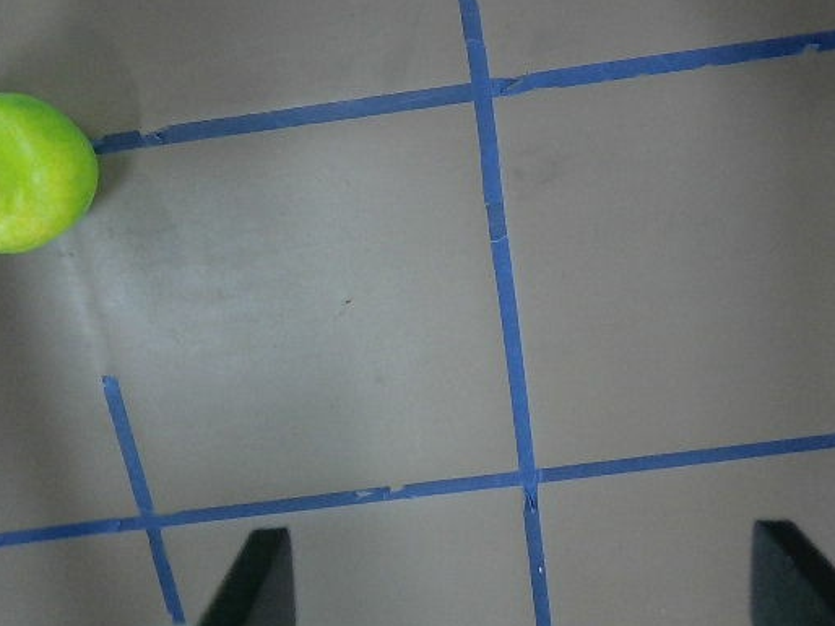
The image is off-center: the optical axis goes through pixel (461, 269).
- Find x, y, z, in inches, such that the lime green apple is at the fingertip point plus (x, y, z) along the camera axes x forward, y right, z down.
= (7.9, -8.8, -3.9)
